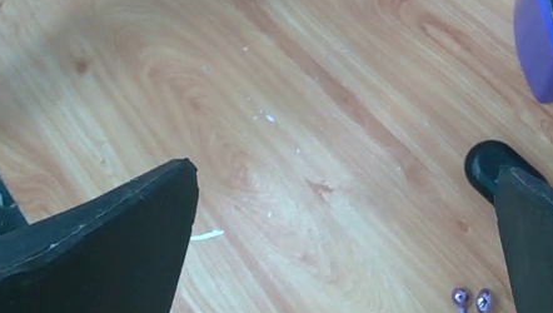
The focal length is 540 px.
How far is the point at (150,282) from where the picture was taken? 12.6 centimetres
Estimate the distance between the camera and the point at (0,262). 9.2 centimetres
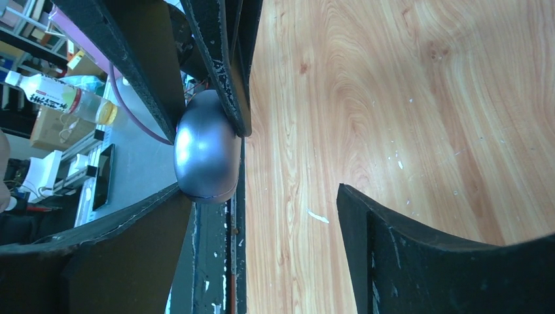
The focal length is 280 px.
How far is the point at (88,251) from where the picture was taken? 6.7 centimetres
Estimate the distance between the camera and the point at (44,57). 352.8 centimetres
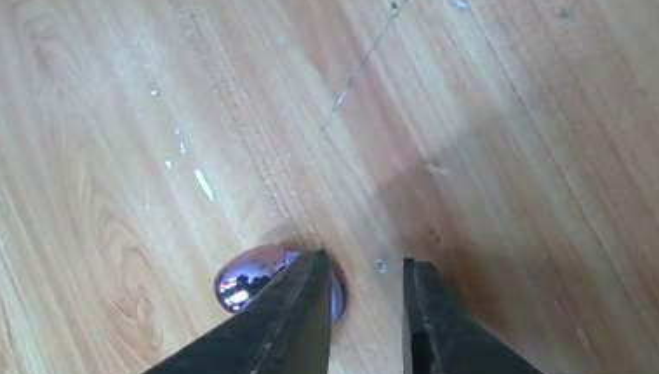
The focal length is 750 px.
How far is the point at (567,174) from where the picture was taken? 12.8 centimetres
Estimate the distance between the camera and the point at (560,181). 12.9 centimetres
